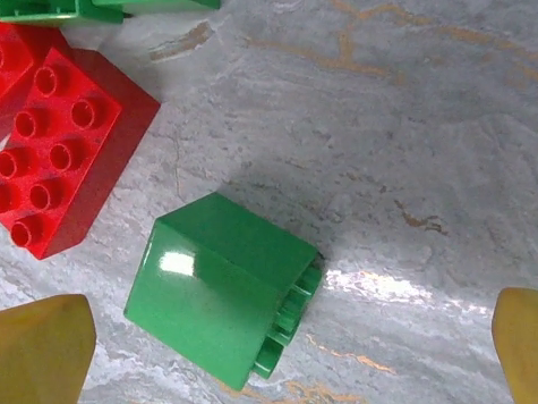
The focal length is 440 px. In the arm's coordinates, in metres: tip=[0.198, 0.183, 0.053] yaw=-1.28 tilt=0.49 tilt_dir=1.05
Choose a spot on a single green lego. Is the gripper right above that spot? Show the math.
Single green lego: pixel (222, 287)
Spot straight below the gripper: (340, 253)
Error right in the image: about -0.022 m
Error up in the image: about -0.001 m
Image right, in the arm's axes = (cos(yaw), sin(yaw)) = (cos(-1.28), sin(-1.28)) = (0.287, -0.958)
Image up, in the arm's axes = (-sin(yaw), cos(yaw)) = (0.958, 0.287)
Move = error right * image right + error up * image up = -0.022 * (0.287, -0.958) + (-0.001) * (0.958, 0.287) = (-0.007, 0.021) m
Target = tip + move = (0.198, 0.183) + (-0.007, 0.021) = (0.191, 0.204) m
Length of the move = sqrt((-0.007)^2 + 0.021^2) = 0.022 m
Lined up (within 0.02 m)? 0.022 >= 0.02, so no
